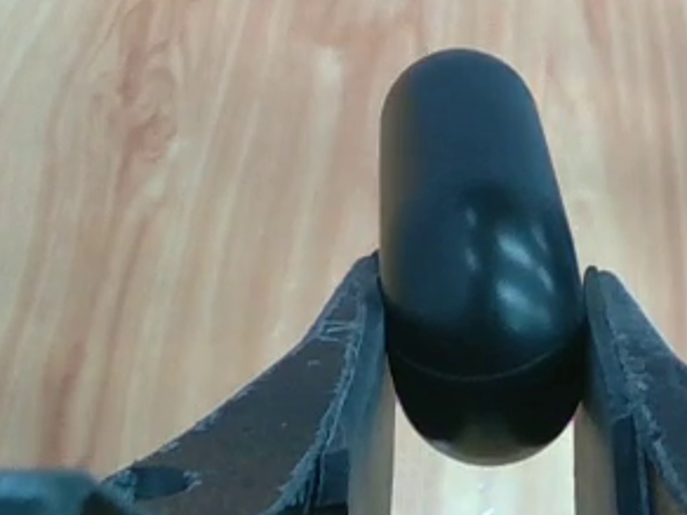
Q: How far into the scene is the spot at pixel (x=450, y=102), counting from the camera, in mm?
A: 138 mm.
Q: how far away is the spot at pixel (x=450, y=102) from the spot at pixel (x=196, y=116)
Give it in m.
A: 0.306 m.
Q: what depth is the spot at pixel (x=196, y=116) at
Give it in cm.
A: 43.3 cm.
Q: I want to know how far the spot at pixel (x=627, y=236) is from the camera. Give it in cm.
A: 45.3 cm.
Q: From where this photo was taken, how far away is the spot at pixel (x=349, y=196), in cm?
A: 43.2 cm.
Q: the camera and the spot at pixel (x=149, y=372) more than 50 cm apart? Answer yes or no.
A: No.
